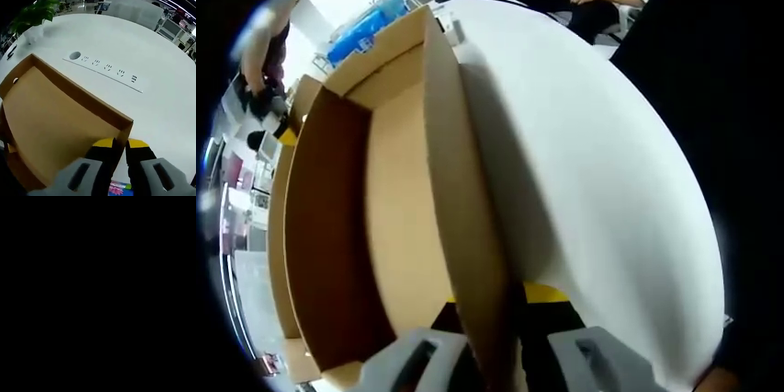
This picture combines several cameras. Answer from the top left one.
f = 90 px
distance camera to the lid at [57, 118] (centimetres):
14
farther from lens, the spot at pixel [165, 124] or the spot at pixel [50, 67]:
spot at pixel [165, 124]
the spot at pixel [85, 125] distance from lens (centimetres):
13
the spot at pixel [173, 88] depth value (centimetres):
22
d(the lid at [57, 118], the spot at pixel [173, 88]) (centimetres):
36
